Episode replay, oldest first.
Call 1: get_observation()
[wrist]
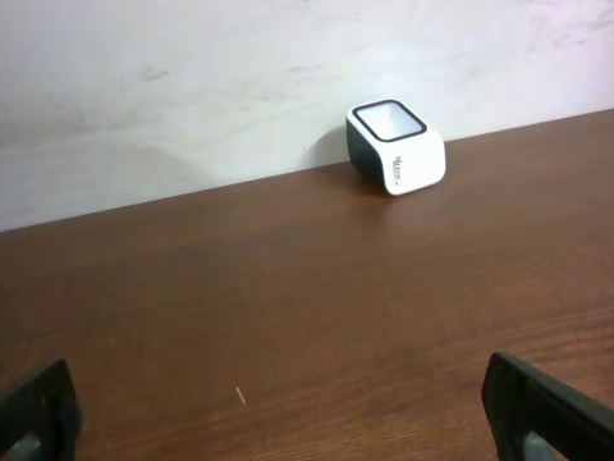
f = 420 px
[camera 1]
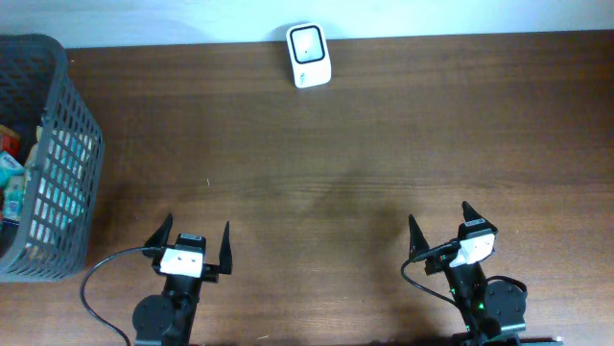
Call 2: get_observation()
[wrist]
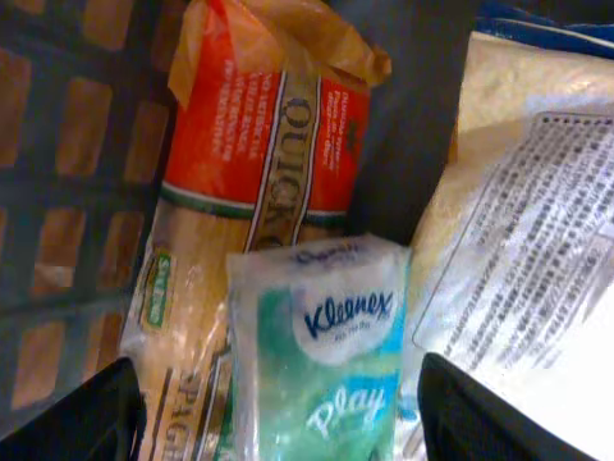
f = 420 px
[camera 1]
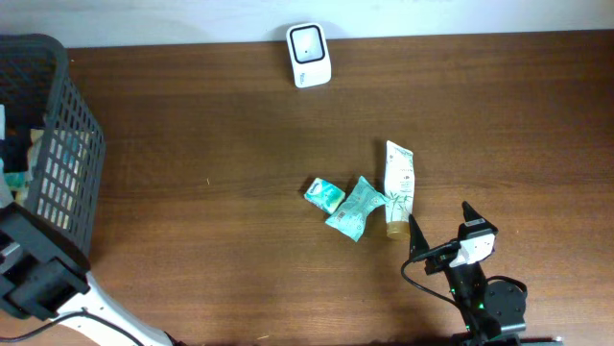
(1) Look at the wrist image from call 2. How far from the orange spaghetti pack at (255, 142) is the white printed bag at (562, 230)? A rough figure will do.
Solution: 95 mm.
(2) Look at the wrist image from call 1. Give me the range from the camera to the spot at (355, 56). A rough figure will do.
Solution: 579 mm.
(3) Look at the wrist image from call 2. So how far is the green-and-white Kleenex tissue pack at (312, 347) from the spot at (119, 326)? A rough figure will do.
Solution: 79 mm.
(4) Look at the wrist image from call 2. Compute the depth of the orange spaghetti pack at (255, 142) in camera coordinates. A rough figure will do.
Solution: 132 mm.
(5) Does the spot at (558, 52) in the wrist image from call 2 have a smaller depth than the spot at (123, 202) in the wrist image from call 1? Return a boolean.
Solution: True
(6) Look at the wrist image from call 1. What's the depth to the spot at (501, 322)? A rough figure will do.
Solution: 334 mm.
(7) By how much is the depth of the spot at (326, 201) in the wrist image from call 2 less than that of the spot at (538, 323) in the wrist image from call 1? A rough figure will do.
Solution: 175 mm.
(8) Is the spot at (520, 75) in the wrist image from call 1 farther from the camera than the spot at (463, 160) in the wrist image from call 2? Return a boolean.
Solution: True
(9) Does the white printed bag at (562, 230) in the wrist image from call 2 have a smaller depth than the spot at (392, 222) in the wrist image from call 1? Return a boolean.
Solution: True
